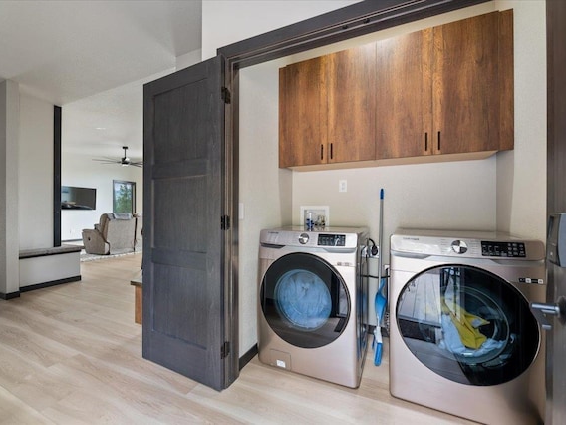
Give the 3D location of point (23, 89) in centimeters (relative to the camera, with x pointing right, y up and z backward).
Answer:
(-365, 173, -370)

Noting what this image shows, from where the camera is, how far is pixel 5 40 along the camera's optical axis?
8.68ft

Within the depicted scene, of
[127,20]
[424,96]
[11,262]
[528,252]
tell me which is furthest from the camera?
[11,262]

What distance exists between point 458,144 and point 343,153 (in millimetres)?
780

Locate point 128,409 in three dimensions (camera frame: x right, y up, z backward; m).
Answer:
(-0.89, -1.13, -1.51)

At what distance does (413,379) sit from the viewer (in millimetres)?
1517

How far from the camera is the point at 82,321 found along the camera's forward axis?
270 cm

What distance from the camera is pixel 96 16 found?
228 centimetres

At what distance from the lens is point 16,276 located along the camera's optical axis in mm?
3468

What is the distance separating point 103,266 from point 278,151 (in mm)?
4786

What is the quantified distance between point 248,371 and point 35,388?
4.46ft

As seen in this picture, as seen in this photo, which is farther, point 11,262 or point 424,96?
point 11,262

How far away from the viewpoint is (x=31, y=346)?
2209 millimetres

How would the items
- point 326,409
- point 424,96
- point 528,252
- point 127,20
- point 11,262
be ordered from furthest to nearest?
point 11,262 → point 127,20 → point 424,96 → point 326,409 → point 528,252

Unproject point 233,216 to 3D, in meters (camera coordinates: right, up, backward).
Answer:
(-0.33, -0.03, -1.75)

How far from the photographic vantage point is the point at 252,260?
2014mm

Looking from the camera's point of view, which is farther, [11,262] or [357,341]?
[11,262]

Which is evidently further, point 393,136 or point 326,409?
point 393,136

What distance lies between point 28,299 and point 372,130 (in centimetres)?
454

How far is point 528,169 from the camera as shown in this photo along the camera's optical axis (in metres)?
1.50

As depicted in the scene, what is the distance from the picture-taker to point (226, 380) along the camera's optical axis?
1.69m

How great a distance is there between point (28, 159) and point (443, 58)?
17.2ft

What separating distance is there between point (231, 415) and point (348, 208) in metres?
1.79
